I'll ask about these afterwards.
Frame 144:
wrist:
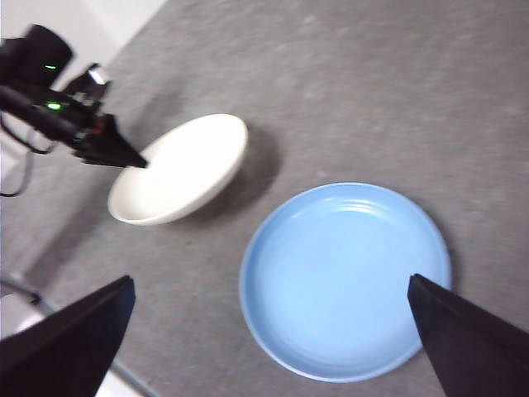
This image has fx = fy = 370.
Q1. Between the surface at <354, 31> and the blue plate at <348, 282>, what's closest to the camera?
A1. Pretty sure it's the blue plate at <348, 282>.

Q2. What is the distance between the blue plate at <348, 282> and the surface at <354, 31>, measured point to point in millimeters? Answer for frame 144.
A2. Approximately 402 mm.

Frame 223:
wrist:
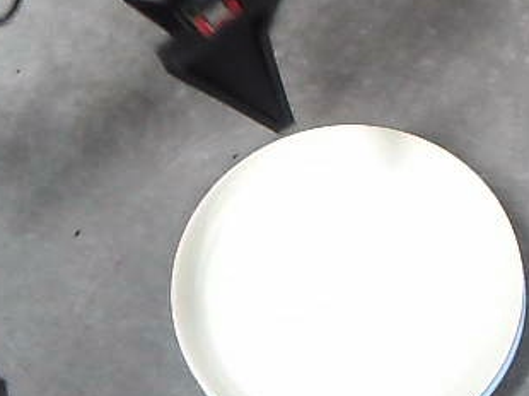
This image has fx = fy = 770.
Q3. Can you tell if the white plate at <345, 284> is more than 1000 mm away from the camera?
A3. No.

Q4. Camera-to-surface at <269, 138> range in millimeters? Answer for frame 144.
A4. Close to 520 mm.

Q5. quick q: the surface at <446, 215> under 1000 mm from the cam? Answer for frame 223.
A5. Yes.

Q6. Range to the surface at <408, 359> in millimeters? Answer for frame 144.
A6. About 304 mm.

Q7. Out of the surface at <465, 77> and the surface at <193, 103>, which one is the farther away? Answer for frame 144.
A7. The surface at <193, 103> lies farther out.

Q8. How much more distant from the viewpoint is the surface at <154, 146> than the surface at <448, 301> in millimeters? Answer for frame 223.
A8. Roughly 115 mm.

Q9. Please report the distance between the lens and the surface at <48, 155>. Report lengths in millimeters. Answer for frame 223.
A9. 576 mm, roughly.

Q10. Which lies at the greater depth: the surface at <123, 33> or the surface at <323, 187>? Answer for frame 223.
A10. The surface at <123, 33> is deeper.

